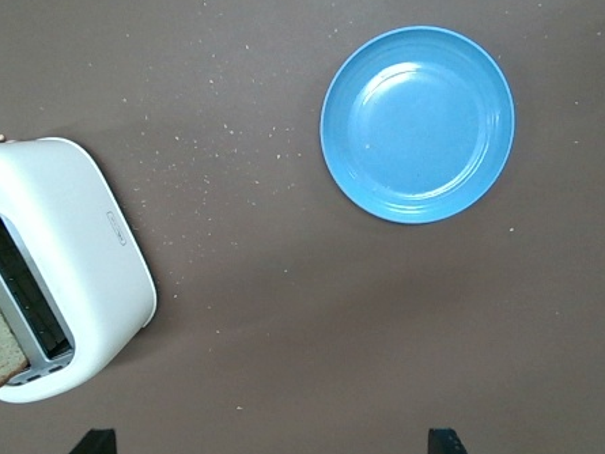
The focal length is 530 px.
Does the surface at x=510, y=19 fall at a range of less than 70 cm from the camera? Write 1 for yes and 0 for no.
1

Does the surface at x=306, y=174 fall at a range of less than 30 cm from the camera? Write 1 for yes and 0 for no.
0

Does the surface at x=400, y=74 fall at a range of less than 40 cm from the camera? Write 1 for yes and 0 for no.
0

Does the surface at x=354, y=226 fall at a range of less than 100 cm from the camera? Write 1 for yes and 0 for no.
1

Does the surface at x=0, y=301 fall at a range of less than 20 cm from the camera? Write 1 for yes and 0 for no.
0

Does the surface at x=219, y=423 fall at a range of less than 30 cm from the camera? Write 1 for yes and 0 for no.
0

